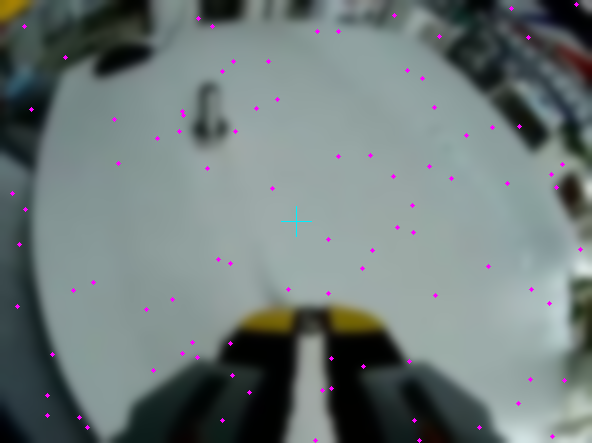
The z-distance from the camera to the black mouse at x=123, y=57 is 0.25 meters.
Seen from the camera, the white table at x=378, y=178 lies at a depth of 0.26 meters.
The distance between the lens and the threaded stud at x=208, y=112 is 0.19 meters.
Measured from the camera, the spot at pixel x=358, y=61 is 0.40 meters away.
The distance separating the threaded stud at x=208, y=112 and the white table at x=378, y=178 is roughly 0.19 meters.
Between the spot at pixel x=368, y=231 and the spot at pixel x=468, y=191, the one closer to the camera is the spot at pixel x=368, y=231.
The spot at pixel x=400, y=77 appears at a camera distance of 0.42 meters.
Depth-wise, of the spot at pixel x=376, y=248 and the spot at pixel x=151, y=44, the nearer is the spot at pixel x=376, y=248.
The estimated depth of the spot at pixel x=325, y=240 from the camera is 0.21 meters.
